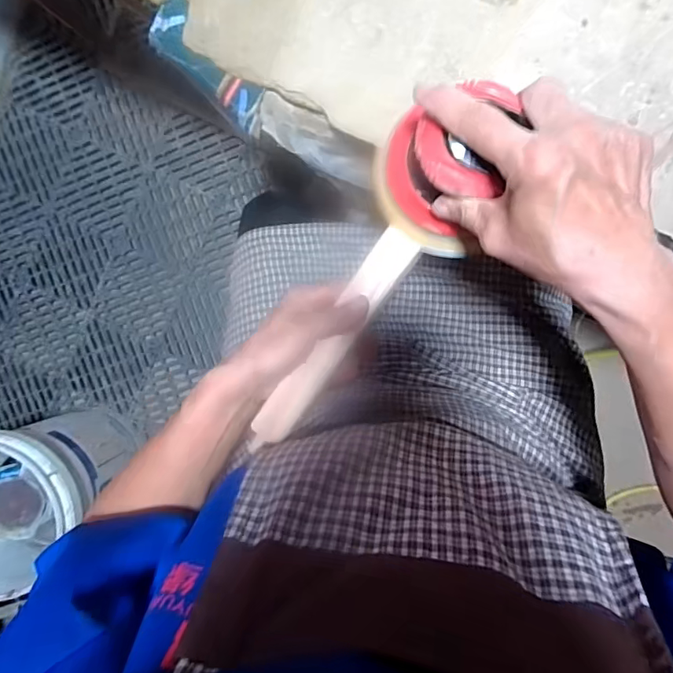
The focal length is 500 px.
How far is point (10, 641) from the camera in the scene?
248mm

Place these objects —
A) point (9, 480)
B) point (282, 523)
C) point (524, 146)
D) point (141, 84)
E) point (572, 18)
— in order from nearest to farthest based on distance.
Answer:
point (524, 146)
point (282, 523)
point (572, 18)
point (9, 480)
point (141, 84)

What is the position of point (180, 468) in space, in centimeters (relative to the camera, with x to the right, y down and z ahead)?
(-11.7, 9.9, 37.5)

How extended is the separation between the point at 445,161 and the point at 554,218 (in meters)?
0.074

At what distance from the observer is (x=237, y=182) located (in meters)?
1.202

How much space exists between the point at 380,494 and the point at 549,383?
286mm

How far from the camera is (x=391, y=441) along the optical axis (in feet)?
1.119

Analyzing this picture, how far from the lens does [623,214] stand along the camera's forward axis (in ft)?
0.812

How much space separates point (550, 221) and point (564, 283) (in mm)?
34

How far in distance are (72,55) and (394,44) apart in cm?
114.7

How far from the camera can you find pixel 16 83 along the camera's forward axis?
123.0cm

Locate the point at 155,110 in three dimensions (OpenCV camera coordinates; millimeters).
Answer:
(-440, -549, 1214)

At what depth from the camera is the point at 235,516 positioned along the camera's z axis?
0.934 feet

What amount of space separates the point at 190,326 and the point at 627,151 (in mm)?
1132

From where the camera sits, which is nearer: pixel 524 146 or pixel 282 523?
pixel 524 146

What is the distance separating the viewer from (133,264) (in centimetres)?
126.3

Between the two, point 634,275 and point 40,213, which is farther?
point 40,213

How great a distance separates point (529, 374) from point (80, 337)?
3.781 feet

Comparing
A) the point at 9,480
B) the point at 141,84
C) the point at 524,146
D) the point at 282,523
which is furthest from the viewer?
the point at 141,84

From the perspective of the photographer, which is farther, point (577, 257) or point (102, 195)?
point (102, 195)

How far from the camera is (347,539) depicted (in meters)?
0.270

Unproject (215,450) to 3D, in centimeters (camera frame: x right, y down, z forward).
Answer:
(-9.4, 8.9, 39.0)

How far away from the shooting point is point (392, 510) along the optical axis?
28.6cm
